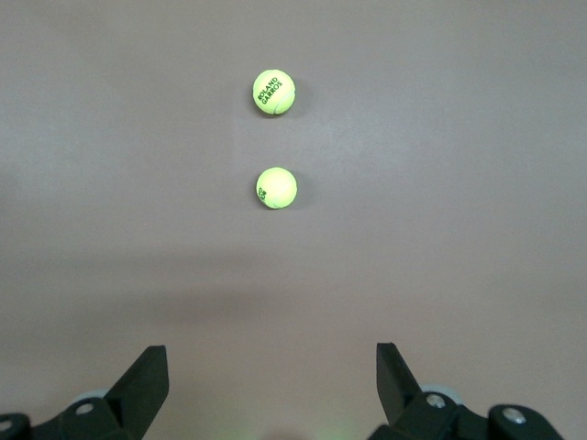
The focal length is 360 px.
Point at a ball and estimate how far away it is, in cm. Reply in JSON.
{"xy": [273, 87], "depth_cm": 54.9}
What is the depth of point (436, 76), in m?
0.616
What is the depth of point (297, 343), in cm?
65.2
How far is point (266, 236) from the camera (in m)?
0.632
